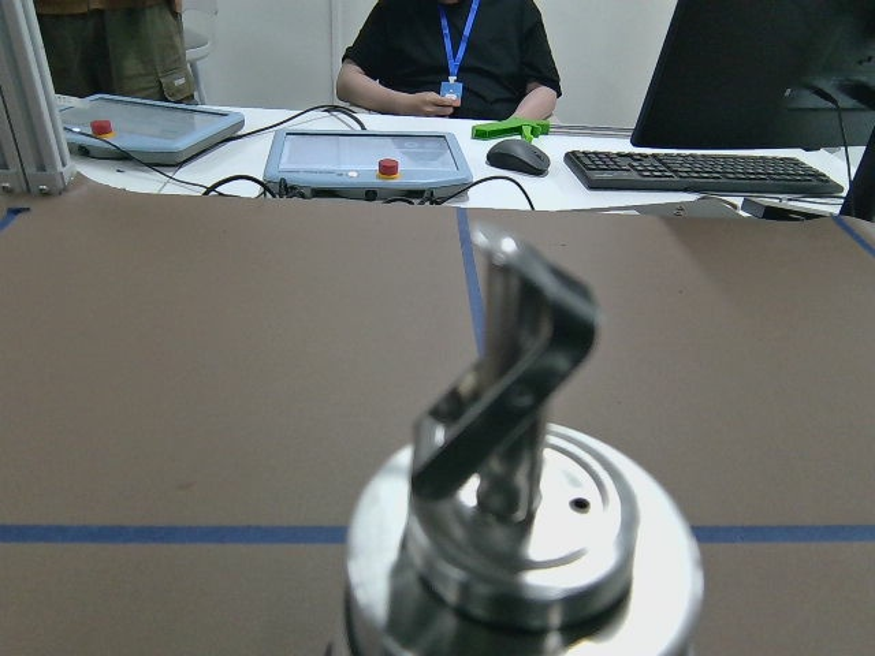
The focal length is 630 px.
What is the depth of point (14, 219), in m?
0.544
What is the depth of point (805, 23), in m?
0.688
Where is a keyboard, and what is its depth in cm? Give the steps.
Position in the image: (603, 170)
Endpoints: (570, 169), (827, 176)
Size in pixels = √((827 - 570)² + (176 - 169)²) = 257 px
Real size ≈ 44.6 cm
Depth = focal length · real size / size in pixels = 630 · 44.6 / 257 = 109.3 cm
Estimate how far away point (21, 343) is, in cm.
40.5
